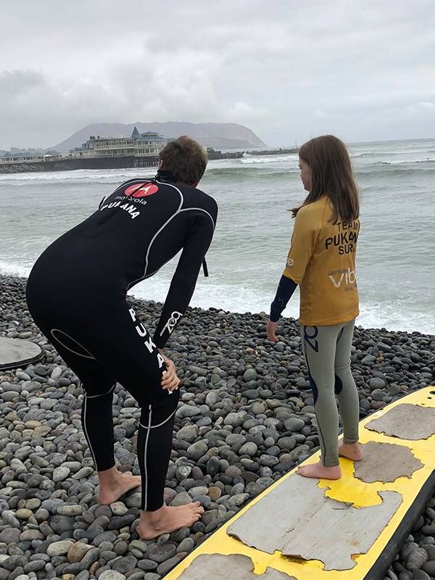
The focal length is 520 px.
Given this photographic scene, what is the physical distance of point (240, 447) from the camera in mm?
3428

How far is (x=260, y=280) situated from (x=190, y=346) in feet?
15.3

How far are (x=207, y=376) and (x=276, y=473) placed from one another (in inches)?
63.9

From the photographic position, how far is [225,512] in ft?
9.21

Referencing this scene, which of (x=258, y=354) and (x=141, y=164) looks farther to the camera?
(x=141, y=164)

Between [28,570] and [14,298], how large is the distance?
6.40 metres

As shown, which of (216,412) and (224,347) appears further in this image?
(224,347)

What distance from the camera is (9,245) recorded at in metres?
15.2

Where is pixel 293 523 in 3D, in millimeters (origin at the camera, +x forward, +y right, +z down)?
(2570, 381, 1164)

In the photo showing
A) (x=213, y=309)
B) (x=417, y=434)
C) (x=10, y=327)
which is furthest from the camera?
(x=213, y=309)

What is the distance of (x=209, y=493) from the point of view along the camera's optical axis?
3.01 meters

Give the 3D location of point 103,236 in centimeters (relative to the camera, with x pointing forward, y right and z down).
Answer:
(223, -49, -23)

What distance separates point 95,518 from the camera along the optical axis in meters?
2.83

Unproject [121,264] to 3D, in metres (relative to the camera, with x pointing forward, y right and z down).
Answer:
(2.20, -0.41, -0.11)

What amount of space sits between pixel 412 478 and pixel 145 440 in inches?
60.7

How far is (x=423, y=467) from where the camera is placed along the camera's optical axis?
2.98 metres

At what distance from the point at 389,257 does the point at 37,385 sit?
890 cm

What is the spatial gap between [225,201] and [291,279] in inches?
909

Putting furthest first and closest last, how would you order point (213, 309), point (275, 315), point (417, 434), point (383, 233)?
point (383, 233) > point (213, 309) > point (417, 434) > point (275, 315)

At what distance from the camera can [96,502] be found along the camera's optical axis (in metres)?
2.97

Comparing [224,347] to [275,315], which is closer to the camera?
[275,315]

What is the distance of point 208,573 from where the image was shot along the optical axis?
2262mm

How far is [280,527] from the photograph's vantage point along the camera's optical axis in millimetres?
2551
